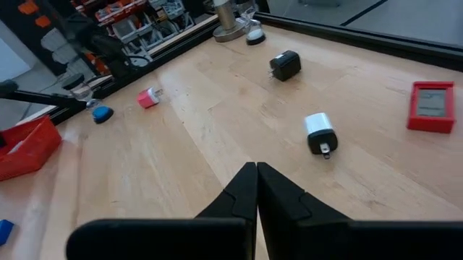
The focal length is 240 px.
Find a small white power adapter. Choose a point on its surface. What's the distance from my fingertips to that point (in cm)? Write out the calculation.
Where the fingertips would meet: pixel (255, 171), depth ≈ 10.9 cm
Small white power adapter: pixel (322, 139), depth ≈ 23.8 cm
Forward = object depth - fingertip depth = 23.8 - 10.9 = 12.9 cm
Right of the fingertips ≈ 8.0 cm
Down from the fingertips ≈ -1.0 cm
Distance = √(forward² + right² + down²) = √(12.9² + 8.0² + (-1.0)²) = 15.2 cm
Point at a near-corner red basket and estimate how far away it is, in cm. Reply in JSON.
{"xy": [36, 133], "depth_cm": 45.0}
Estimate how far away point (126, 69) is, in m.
0.601
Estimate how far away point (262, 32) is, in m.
0.516
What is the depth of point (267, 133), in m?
0.306
